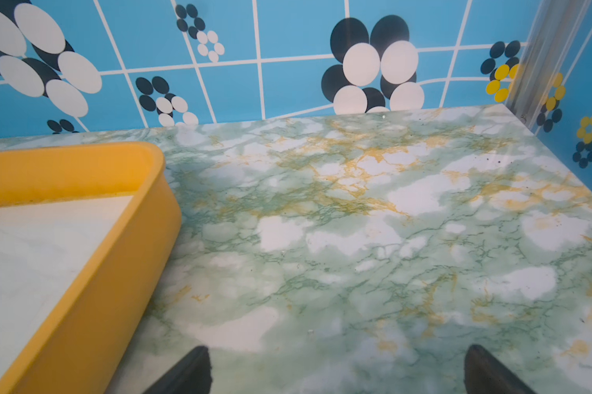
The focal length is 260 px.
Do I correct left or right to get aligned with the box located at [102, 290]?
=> left
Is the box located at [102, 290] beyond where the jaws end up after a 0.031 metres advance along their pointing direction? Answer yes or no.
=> yes
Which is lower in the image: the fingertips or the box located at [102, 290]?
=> the fingertips
